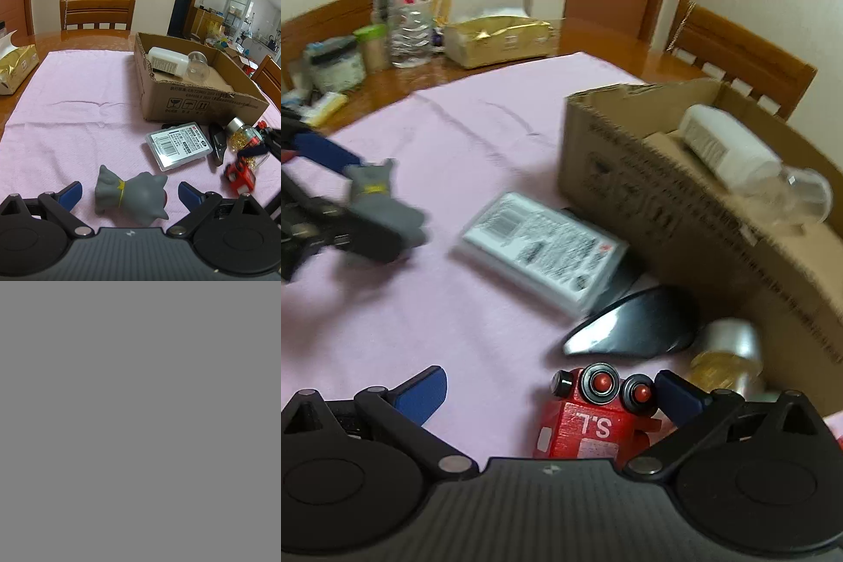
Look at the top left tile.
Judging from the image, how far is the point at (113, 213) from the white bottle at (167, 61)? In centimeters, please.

28.3 centimeters.

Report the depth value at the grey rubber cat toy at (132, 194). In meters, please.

0.134 meters.

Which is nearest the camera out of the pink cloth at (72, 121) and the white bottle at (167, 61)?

The pink cloth.

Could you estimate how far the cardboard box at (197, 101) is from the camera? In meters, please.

0.223 meters.

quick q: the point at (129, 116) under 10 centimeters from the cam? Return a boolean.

False

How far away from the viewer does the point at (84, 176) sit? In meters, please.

0.181 meters.

